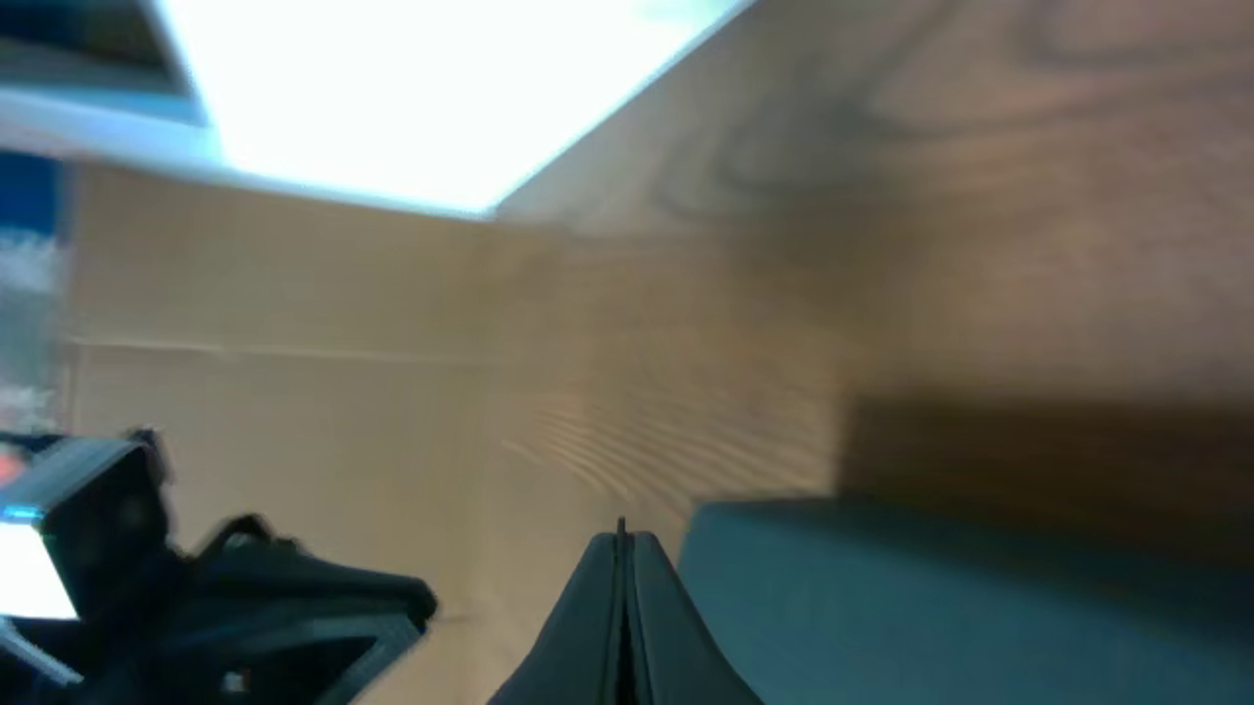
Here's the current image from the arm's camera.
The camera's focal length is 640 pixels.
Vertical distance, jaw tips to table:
19.9 centimetres
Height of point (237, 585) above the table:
25.9 centimetres
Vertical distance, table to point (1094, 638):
8.4 centimetres
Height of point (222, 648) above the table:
26.1 centimetres
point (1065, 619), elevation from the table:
8.4 centimetres
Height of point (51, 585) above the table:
30.4 centimetres
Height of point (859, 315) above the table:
0.0 centimetres
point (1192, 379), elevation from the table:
0.0 centimetres
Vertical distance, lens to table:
24.3 centimetres
